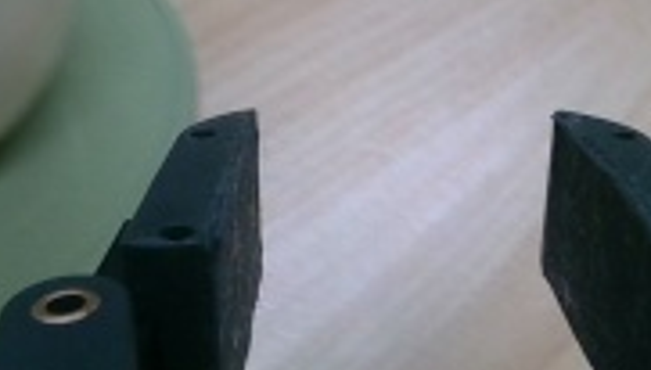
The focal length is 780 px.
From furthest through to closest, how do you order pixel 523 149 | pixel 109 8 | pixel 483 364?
pixel 109 8 → pixel 523 149 → pixel 483 364

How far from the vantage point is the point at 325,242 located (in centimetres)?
17.6

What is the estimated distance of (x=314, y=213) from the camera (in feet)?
0.590

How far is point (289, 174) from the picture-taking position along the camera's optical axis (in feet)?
0.613

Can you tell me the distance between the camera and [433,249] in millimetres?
175

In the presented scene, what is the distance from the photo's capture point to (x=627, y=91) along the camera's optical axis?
0.205 m

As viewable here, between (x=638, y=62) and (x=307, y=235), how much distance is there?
106 millimetres

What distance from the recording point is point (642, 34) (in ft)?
0.717

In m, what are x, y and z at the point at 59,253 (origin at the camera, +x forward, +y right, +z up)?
(0.168, -0.057, -0.014)

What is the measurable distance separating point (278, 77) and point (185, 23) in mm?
34

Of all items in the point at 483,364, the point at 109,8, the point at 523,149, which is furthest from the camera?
the point at 109,8

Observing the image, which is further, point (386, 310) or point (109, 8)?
point (109, 8)

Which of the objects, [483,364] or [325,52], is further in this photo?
[325,52]

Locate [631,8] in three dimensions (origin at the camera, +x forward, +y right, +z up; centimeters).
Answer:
(22.5, 8.9, 5.2)

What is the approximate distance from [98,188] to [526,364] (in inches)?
3.94

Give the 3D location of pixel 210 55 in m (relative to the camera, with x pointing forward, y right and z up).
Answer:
(0.210, -0.031, 0.035)

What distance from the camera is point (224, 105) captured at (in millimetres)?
199

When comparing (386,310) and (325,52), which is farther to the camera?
(325,52)

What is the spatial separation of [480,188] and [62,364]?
13.8 centimetres

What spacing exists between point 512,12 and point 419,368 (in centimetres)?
11.3

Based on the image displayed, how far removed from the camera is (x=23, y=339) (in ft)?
0.207

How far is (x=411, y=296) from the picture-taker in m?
0.168

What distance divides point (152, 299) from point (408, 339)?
0.098 metres
